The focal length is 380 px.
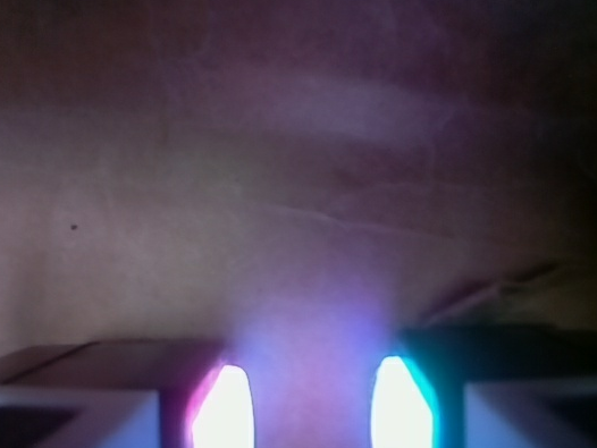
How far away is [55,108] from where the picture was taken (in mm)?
82

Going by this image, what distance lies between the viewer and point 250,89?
0.266 ft

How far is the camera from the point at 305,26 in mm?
81

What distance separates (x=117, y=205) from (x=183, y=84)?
0.098 feet

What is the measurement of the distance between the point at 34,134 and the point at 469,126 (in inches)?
3.86

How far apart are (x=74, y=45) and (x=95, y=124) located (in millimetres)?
19

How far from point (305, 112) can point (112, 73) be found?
1.74 inches

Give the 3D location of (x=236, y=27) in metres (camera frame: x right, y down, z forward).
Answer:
(-0.013, -0.043, 0.081)

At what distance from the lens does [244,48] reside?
8.1 centimetres

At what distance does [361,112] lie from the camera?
8.2 cm

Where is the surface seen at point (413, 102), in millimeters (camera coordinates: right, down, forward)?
(25, -27, 82)

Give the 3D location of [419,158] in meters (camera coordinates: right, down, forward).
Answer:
(0.027, -0.015, 0.083)

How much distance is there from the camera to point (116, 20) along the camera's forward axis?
0.266 feet

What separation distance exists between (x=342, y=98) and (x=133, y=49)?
48 mm

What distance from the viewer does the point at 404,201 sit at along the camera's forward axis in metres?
0.083

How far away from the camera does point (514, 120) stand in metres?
0.082

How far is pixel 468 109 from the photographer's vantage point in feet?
0.269
